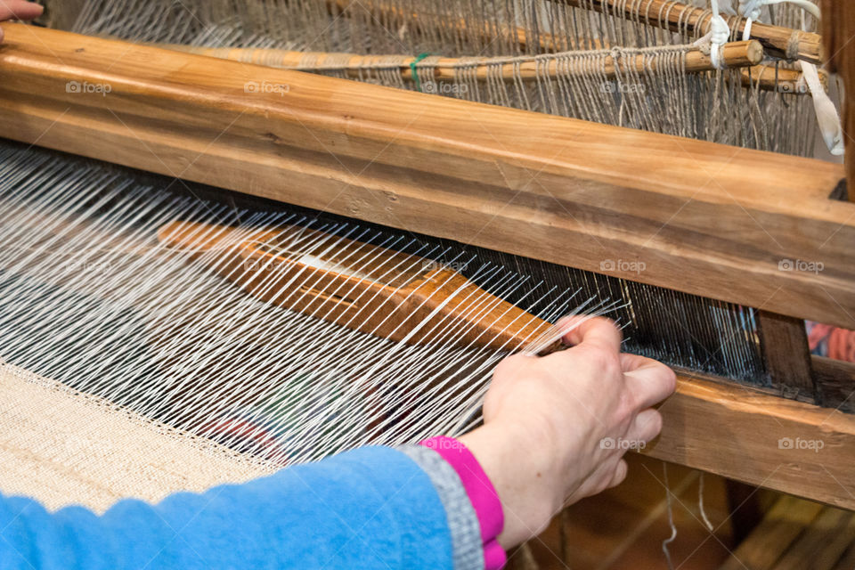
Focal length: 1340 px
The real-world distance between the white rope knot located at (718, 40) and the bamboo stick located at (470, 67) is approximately 0.3 m.
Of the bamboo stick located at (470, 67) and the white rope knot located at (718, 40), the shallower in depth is the white rope knot.
